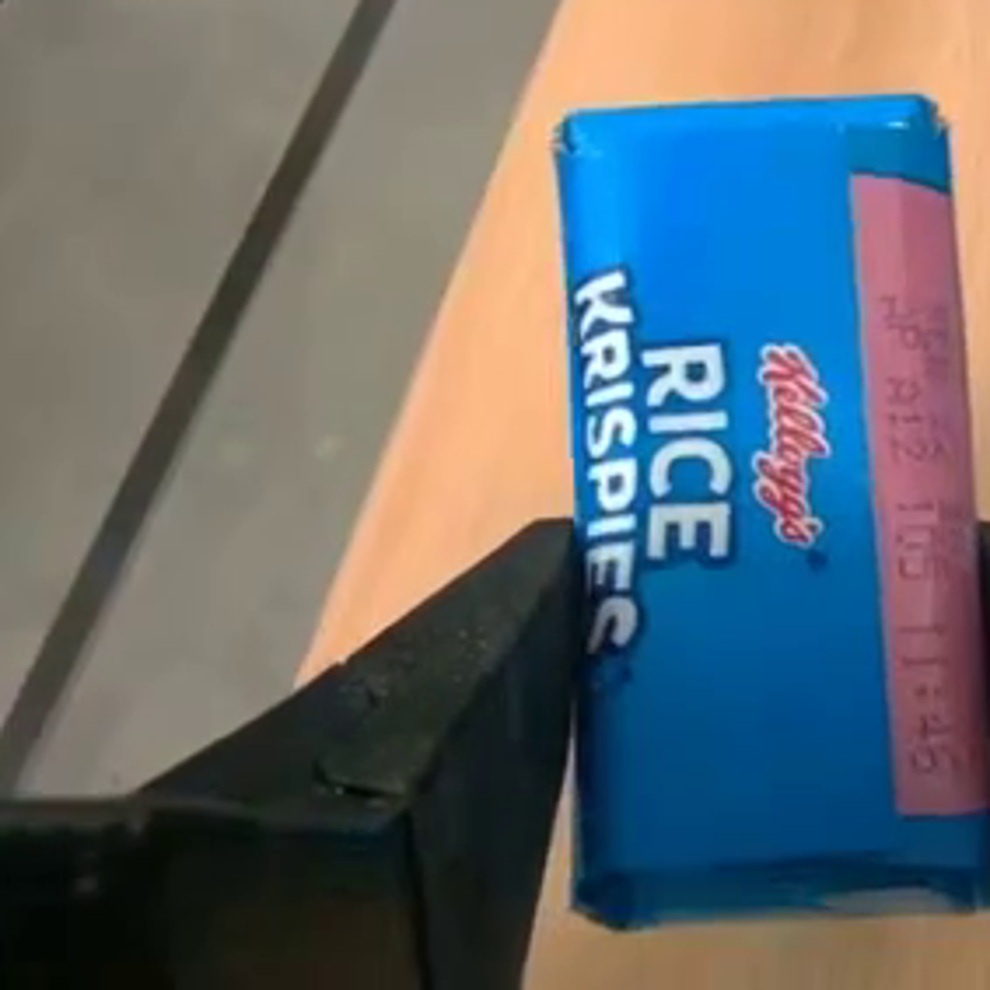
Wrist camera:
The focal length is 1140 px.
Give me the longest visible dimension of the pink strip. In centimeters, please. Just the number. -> 5.3
